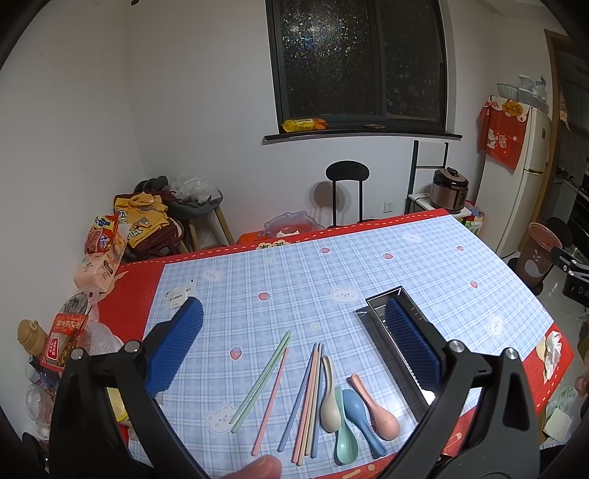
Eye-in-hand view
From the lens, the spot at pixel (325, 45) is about 102.0 cm away.
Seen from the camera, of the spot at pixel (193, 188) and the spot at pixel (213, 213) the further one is the spot at pixel (213, 213).
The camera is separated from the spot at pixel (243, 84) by 101.2 cm.
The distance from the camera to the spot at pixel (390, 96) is 128.3 cm.
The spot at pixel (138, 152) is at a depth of 104.4 cm.
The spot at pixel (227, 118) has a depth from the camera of 109.8 cm.
